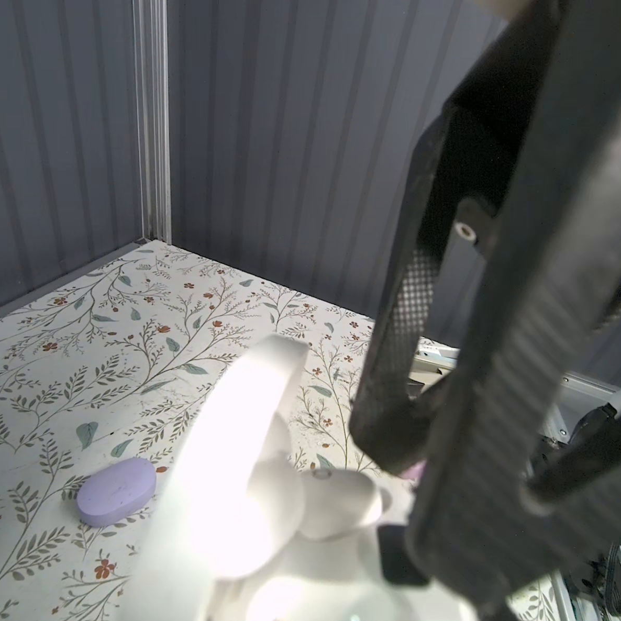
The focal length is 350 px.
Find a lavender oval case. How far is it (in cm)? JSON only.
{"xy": [113, 494], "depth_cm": 30.0}
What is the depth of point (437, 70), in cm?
51.8
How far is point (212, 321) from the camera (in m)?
0.55
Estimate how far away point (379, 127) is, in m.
0.57
